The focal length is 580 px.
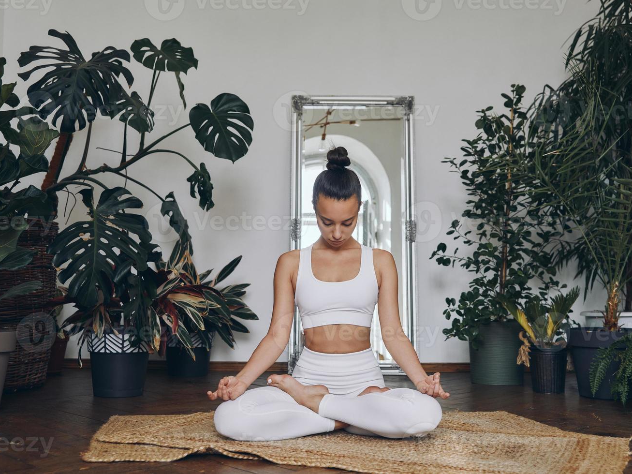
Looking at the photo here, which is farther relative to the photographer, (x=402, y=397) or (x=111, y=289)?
(x=111, y=289)

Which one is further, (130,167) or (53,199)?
(130,167)

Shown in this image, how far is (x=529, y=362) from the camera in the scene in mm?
2940

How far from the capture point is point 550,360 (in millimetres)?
2833

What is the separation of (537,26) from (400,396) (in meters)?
3.07

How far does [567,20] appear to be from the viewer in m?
3.79

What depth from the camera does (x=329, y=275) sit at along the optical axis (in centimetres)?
196

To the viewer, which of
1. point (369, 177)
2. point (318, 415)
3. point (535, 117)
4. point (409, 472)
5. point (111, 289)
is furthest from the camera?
point (369, 177)

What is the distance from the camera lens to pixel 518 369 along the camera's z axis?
314 cm

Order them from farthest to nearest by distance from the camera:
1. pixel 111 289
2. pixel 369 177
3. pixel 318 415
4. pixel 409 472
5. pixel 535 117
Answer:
pixel 369 177 > pixel 535 117 > pixel 111 289 > pixel 318 415 > pixel 409 472

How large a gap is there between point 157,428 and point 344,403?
61cm

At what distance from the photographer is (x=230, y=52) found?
150 inches

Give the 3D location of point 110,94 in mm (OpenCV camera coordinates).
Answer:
(-918, -639, 2624)

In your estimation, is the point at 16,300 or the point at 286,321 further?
the point at 16,300

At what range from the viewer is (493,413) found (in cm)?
222

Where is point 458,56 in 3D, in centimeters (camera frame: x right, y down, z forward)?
(93, -118, 381)

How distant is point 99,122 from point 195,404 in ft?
7.11

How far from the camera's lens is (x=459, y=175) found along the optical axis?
3746 mm

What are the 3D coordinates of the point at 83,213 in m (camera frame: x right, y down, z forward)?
(-1.48, -0.15, 3.75)

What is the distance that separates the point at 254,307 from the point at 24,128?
177 centimetres

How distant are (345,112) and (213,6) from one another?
1130mm

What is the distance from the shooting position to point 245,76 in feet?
12.5

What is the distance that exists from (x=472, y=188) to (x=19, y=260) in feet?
8.80
